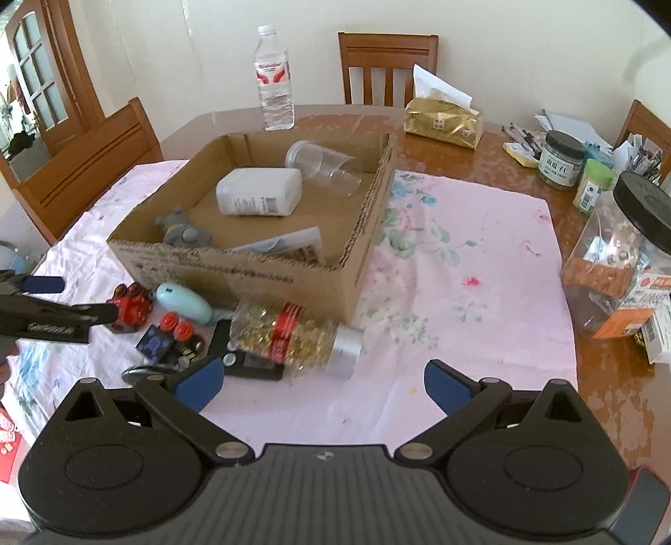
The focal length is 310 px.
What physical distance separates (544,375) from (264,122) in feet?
2.19

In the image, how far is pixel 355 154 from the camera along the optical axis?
1.253ft

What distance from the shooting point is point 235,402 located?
0.752 feet

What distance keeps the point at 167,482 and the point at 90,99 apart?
2.28 meters

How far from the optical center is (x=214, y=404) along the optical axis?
9.01 inches

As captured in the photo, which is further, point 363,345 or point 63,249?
point 63,249

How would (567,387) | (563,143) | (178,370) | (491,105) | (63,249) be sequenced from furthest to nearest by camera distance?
(491,105) → (63,249) → (563,143) → (178,370) → (567,387)

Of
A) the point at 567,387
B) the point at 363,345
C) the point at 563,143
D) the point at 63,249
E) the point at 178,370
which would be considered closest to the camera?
the point at 567,387

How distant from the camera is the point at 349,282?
8.89 inches

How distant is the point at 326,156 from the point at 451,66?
1060 mm

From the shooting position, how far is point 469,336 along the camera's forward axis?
24.3 cm

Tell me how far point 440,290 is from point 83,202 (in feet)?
2.41

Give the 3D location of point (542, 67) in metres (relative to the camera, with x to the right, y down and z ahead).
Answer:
(0.864, -0.874, 0.770)

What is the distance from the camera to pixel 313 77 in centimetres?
114.0

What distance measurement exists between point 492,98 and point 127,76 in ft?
6.39

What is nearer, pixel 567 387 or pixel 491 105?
pixel 567 387

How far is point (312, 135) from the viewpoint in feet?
1.24

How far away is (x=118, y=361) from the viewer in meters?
0.26

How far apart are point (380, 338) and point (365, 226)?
0.303 feet

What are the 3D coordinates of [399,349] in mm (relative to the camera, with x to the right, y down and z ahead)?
(60, 50, 245)

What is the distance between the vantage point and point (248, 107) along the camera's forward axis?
1.33m

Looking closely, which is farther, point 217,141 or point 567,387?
point 217,141

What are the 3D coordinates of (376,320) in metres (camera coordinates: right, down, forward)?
(0.044, 0.028, 0.265)
